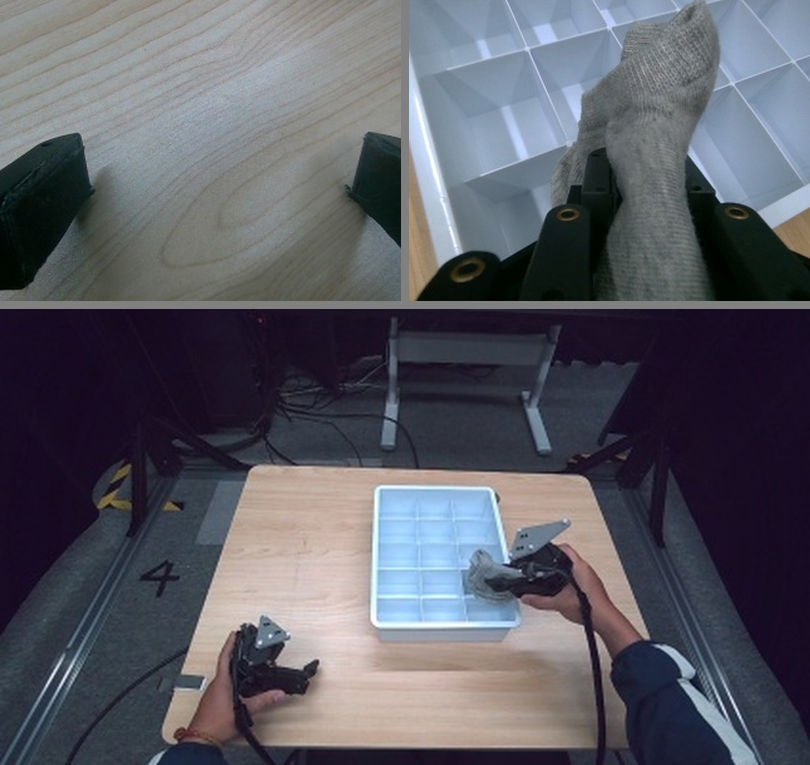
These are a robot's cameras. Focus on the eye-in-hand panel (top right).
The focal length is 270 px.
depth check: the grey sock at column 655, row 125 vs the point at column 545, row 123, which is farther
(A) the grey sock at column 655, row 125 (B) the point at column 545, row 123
(B)
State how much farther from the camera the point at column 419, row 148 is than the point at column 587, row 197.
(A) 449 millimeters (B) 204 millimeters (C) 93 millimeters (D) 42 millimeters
(D)
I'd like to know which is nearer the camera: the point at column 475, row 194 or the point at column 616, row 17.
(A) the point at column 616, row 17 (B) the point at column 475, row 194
(B)
